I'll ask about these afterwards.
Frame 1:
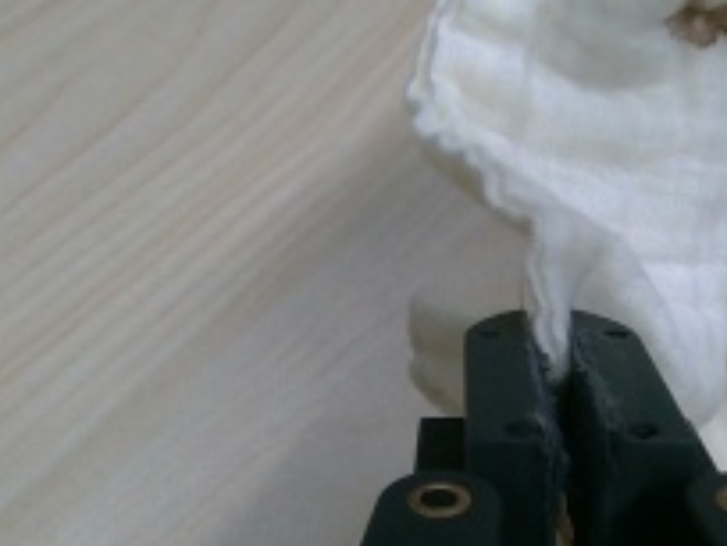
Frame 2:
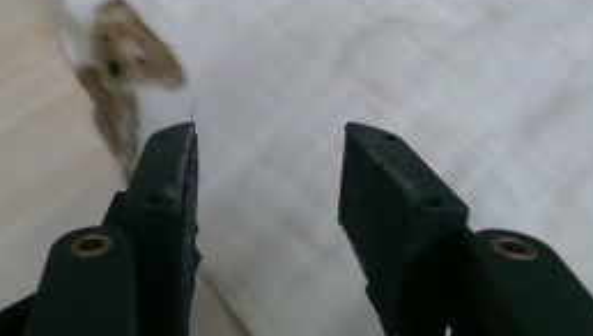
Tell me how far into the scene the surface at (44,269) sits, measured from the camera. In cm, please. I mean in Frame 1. 20.2
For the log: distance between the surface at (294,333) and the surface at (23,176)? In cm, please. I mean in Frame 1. 8.6
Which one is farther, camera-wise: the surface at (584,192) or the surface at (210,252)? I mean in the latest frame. surface at (584,192)
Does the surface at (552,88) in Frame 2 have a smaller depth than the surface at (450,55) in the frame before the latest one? No
